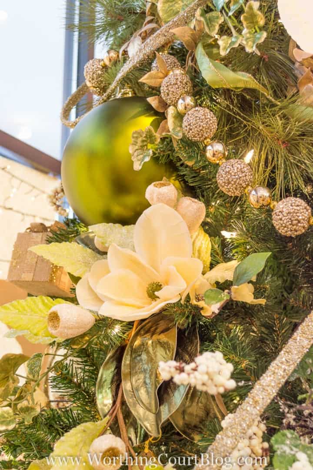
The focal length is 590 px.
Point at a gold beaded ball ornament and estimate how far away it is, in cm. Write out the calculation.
Pixel: (234, 177)
Opposite edges: (224, 192), (244, 162)
Size in the image = sqrt((244 - 224)**2 + (192 - 162)**2) = 36 px
Physical size ~ 4.4 cm
Depth = focal length * physical size / size in the image = 590 * 4.4 / 36 = 72.1 cm
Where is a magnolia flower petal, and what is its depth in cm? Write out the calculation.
Pixel: (131, 310)
Opposite edges: (99, 313), (178, 299)
Size in the image = sqrt((178 - 99)**2 + (313 - 299)**2) = 80 px
Physical size ~ 8.9 cm
Depth = focal length * physical size / size in the image = 590 * 8.9 / 80 = 65.6 cm
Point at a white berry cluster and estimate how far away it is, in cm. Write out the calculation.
Pixel: (201, 372)
Opposite edges: (159, 369), (234, 381)
Size in the image = sqrt((234 - 159)**2 + (381 - 369)**2) = 76 px
Physical size ~ 6.7 cm
Depth = focal length * physical size / size in the image = 590 * 6.7 / 76 = 52.0 cm
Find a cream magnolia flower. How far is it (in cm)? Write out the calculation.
Pixel: (143, 269)
Opposite edges: (94, 310), (188, 231)
Size in the image = sqrt((188 - 94)**2 + (310 - 231)**2) = 123 px
Physical size ~ 14.1 cm
Depth = focal length * physical size / size in the image = 590 * 14.1 / 123 = 67.6 cm
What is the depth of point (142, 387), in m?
0.644
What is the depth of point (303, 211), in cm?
67.8
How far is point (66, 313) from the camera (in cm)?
64.1
